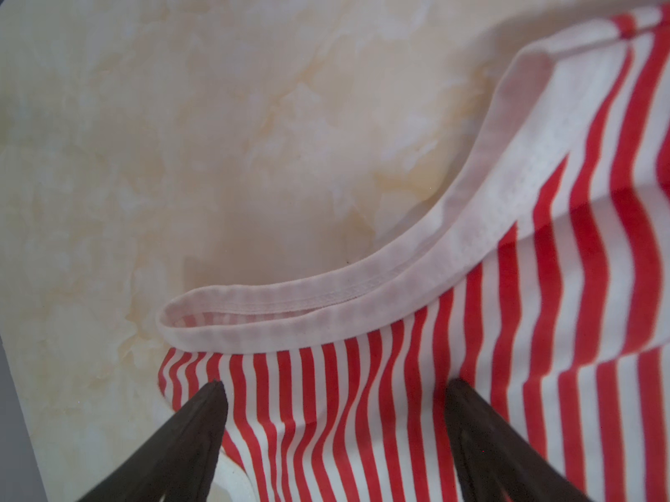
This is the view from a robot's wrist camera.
Given the point at column 11, row 191 and the point at column 133, row 83, the farther one from the lens is the point at column 11, row 191.
Looking through the camera, the point at column 564, row 155 is about 7.7 centimeters away.
The z-distance from the camera to the point at column 349, row 163 is 9.9 centimeters.
In this image, the depth of the point at column 233, row 450 is roughly 12.8 centimeters.
The direct distance between the point at column 11, row 191 and the point at column 425, row 481 works out to 26.8 centimeters.
The range from the camera to the point at column 454, row 47 is 8.4 centimeters.
Seen from the camera, the point at column 425, row 481 lies at a depth of 10.2 centimeters.
